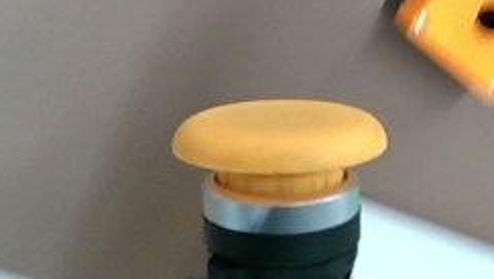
**Question:** In pixel coordinates, is x of the yellow cap seen at (269, 149) minus x of the yellow button seen at (484, 11) negative or positive?
**Answer:** Negative.

**Question:** Is pulling the yellow button seen at (484, 11) to the right in the photo a way to move it away from the yellow cap seen at (269, 149)?
**Answer:** Yes.

**Question:** Reading the image line by line, starting at the top like a page of text, which of the yellow button seen at (484, 11) or the yellow cap seen at (269, 149) comes later?
**Answer:** The yellow cap.

